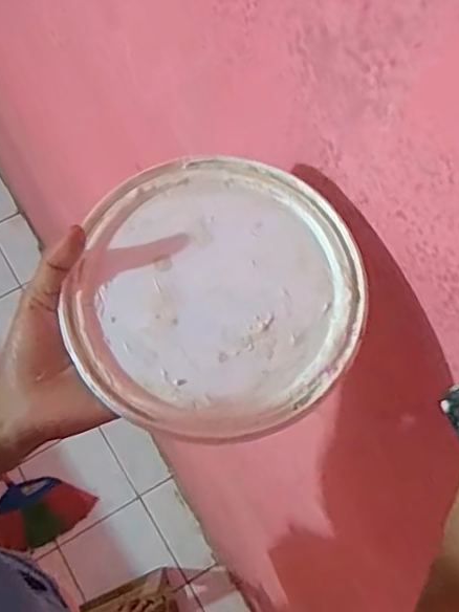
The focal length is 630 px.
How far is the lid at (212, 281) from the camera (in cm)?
37.9
